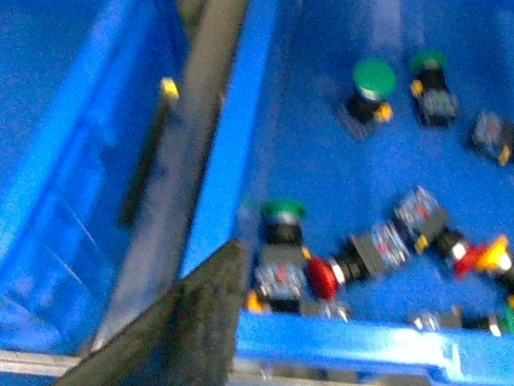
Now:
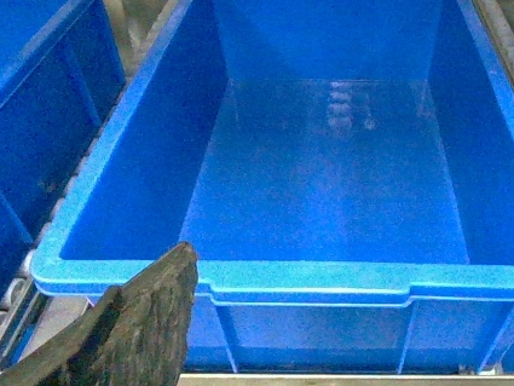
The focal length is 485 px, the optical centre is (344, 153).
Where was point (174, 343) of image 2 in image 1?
on the gripper
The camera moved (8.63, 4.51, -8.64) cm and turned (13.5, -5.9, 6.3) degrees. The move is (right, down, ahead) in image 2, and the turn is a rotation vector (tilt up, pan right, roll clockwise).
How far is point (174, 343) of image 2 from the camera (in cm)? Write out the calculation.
Match in image 1: it moves with the camera, so can't triangulate
Estimated depth ≈ 8.9 cm
